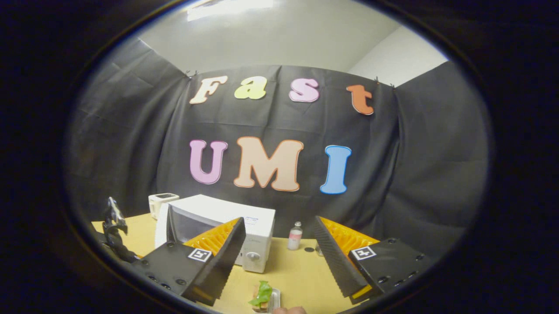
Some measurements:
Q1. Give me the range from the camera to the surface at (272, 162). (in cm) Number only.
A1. 74.5

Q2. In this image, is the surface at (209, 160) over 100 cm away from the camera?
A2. no

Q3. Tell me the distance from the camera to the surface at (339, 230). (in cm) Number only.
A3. 10.6

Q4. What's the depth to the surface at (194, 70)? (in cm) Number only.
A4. 88.8

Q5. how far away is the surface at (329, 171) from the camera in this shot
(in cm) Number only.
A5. 74.0

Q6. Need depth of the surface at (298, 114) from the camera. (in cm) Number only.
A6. 77.3

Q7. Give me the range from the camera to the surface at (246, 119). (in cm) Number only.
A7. 77.6

